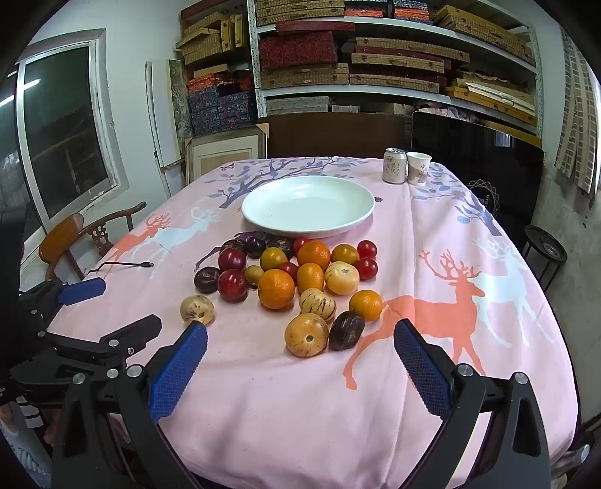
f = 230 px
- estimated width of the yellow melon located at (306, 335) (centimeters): 4
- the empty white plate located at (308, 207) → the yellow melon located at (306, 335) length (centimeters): 31
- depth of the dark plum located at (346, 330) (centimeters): 21
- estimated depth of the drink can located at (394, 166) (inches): 21
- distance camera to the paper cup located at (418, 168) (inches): 21
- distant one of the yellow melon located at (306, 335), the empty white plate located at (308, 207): empty white plate
